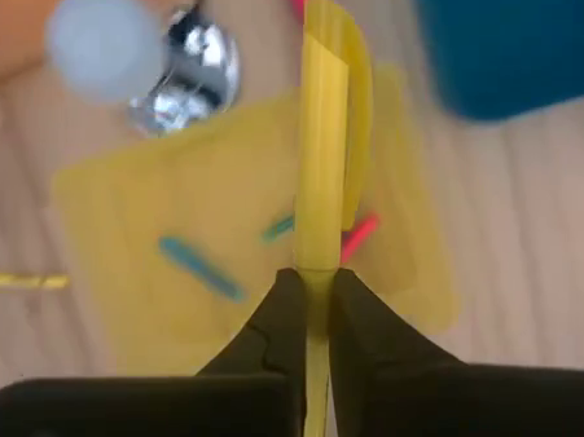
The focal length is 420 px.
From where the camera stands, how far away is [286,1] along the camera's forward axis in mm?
326

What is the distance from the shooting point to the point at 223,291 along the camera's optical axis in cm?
36.6

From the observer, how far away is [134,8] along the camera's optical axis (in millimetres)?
207

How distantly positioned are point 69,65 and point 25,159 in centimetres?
19.9

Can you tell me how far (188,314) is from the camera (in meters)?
0.373

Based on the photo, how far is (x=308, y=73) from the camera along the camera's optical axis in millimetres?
97

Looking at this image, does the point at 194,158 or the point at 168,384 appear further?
the point at 194,158

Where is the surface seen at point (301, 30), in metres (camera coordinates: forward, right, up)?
(0.329, 0.007, 0.147)

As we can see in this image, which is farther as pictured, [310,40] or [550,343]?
[550,343]

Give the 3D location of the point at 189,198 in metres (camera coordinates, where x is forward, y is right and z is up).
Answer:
(0.354, -0.088, 0.017)

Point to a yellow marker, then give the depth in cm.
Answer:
(320, 137), 9.8 cm

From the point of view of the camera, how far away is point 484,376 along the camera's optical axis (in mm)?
39

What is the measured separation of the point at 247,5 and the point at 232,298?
24.1 cm

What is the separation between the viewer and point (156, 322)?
0.377m

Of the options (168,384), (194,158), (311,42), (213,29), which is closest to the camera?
(168,384)

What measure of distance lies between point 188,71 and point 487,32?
0.230m

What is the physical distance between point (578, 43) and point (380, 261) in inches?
8.61

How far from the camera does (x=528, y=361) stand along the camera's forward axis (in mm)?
366
